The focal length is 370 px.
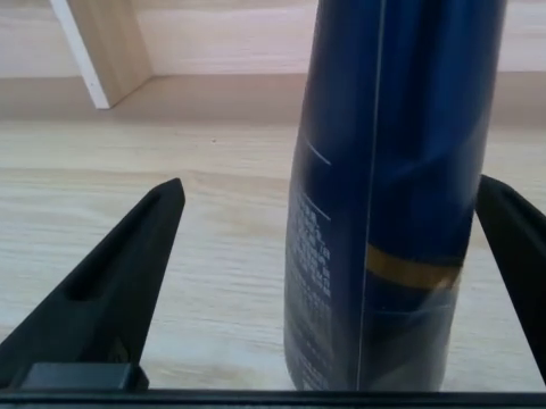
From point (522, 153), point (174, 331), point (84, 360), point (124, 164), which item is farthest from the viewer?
point (124, 164)

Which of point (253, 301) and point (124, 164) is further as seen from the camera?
point (124, 164)

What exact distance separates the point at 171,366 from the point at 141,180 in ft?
0.516

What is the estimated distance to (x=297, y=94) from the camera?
367 mm

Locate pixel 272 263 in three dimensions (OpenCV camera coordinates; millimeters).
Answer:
(0, 32, 206)

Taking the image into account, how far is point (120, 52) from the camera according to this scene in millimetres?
437

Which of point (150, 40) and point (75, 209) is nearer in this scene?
point (75, 209)

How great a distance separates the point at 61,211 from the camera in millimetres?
271

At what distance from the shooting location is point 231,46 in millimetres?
417

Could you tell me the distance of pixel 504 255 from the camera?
0.324 feet

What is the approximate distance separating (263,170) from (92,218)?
11.8 centimetres

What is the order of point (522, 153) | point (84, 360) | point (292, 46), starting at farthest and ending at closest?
point (292, 46)
point (522, 153)
point (84, 360)

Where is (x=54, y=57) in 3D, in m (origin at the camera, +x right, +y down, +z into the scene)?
(-0.281, -0.191, 0.509)

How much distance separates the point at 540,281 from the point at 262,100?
1.038 ft

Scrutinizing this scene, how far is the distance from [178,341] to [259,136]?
0.181 meters

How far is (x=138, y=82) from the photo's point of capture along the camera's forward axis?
0.462 meters

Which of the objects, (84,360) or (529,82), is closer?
(84,360)

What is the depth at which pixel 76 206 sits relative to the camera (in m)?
0.273

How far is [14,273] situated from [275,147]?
7.35 inches

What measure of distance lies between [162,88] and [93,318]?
0.409m

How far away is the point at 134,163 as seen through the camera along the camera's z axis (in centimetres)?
31.0

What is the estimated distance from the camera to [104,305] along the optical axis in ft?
0.254

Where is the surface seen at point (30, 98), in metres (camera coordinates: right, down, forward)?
(-0.288, -0.127, 0.471)
